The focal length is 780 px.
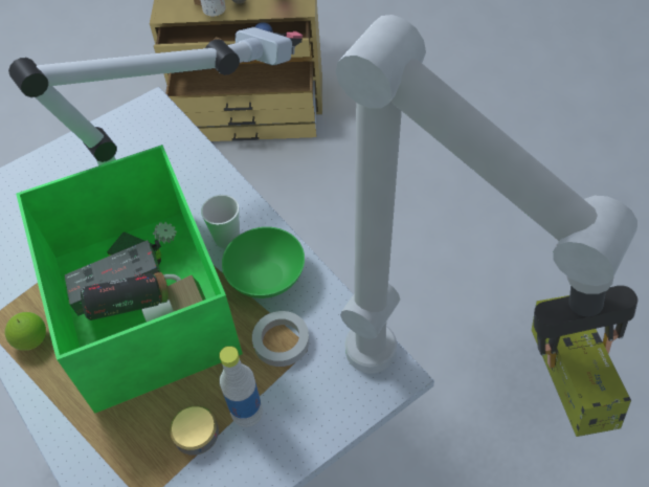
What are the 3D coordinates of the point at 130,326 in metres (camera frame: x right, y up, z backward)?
(-0.396, -0.169, -1.600)

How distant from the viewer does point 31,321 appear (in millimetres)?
1547

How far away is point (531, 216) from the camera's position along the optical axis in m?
0.95

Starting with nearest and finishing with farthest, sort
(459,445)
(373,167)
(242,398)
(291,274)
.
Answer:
(373,167) < (242,398) < (291,274) < (459,445)

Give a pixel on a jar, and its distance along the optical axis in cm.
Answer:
(124,295), 143.1 cm

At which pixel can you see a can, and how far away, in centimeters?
(194,430), 142.6 centimeters

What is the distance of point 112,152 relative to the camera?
165.9 cm

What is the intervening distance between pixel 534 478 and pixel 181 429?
1.24 m

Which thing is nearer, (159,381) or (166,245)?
(159,381)

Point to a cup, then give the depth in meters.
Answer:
(221,214), 1.700 meters

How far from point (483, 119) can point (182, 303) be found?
772mm

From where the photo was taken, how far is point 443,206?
2.85m

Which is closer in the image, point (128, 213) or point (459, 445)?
point (128, 213)

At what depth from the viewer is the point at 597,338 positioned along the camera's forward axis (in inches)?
44.99

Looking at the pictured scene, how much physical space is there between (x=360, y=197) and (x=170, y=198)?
0.72m

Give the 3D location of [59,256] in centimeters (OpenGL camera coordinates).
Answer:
(-57.9, -2.7, -171.3)

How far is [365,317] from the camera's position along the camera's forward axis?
1.35 m

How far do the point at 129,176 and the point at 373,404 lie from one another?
26.76 inches

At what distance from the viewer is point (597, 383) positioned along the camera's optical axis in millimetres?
1091

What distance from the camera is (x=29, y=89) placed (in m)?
1.44
